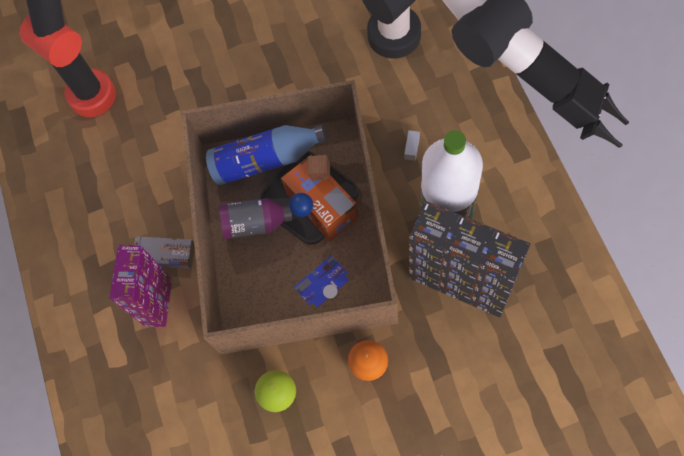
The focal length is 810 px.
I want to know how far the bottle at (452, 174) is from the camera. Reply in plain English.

The bottle at (452, 174) has a depth from the camera of 1.15 metres.

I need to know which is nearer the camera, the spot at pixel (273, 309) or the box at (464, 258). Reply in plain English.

Of the two, the spot at pixel (273, 309) and the box at (464, 258), the one nearest the camera is the box at (464, 258).

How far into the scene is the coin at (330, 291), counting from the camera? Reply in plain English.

The z-distance from the camera to the coin at (330, 291) is 1.37 metres.

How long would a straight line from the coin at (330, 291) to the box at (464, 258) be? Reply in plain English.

The direct distance between the coin at (330, 291) and the box at (464, 258) works out to 0.29 metres.

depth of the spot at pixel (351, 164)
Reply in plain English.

The depth of the spot at pixel (351, 164) is 1.45 metres.

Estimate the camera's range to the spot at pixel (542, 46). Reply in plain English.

From where the picture was taken, the spot at pixel (542, 46) is about 1.13 metres away.

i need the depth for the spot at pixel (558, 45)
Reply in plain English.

The spot at pixel (558, 45) appears at a camera distance of 2.40 metres.

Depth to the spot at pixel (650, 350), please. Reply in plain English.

The distance from the camera to the spot at pixel (650, 350) is 1.29 metres.

